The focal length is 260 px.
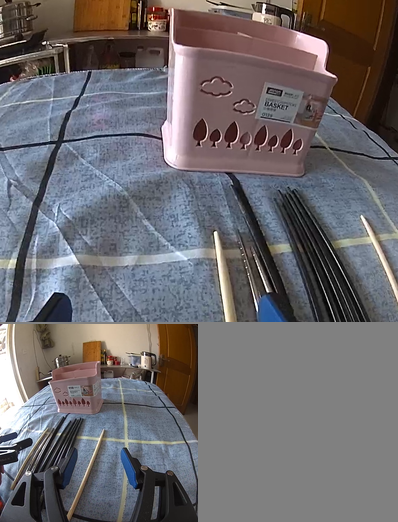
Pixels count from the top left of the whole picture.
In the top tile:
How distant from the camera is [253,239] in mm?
176

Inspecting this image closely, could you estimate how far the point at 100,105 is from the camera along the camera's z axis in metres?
0.332

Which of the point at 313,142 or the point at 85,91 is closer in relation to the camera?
the point at 313,142

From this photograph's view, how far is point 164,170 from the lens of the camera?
0.750ft

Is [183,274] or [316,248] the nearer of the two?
[183,274]

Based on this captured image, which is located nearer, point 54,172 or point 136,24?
point 54,172

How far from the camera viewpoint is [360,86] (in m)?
1.529

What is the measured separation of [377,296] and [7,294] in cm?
25.4

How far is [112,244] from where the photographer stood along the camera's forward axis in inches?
6.02

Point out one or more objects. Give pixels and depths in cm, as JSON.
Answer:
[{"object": "pale wooden chopstick", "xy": [224, 293], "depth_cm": 13.5}, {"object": "pink utensil basket", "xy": [247, 100], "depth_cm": 21.5}, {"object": "counter", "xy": [70, 37], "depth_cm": 103.1}, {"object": "single black chopstick", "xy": [242, 202], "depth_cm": 20.8}]

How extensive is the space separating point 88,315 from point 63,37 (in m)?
1.287

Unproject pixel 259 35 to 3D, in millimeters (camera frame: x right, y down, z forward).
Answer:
(70, -143, 267)

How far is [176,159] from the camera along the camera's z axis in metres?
0.240

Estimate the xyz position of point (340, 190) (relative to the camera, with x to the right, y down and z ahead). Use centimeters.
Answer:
(15.1, 2.3, 25.0)

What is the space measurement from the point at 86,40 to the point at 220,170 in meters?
1.041

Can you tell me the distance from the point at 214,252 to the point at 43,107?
319mm

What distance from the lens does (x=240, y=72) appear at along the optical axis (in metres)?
0.198

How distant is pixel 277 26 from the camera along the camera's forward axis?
26.5 centimetres
